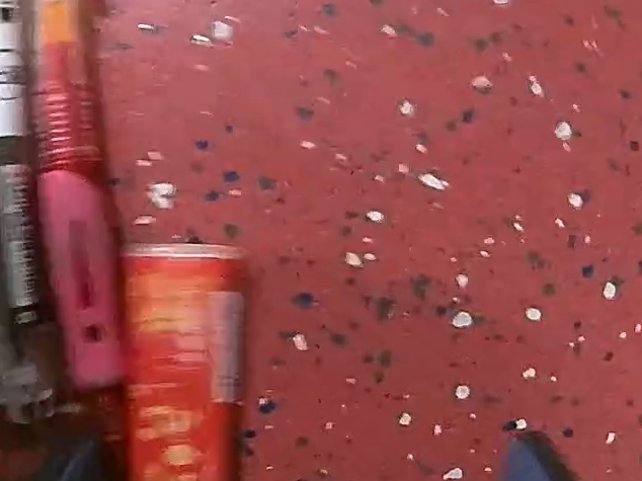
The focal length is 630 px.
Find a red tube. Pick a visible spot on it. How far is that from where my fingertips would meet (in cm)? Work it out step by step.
Where the fingertips would meet: at (308, 443), depth ≈ 12.9 cm
Red tube: at (184, 420), depth ≈ 10.6 cm
Forward = object depth − fingertip depth = 10.6 − 12.9 = -2.3 cm
Right of the fingertips ≈ -2.2 cm
Down from the fingertips ≈ -1.0 cm
Total distance = √(forward² + right² + down²) = √((-2.3)² + (-2.2)² + (-1.0)²) = 3.3 cm
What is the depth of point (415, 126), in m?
0.11
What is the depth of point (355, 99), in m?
0.11
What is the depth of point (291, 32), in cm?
10.7
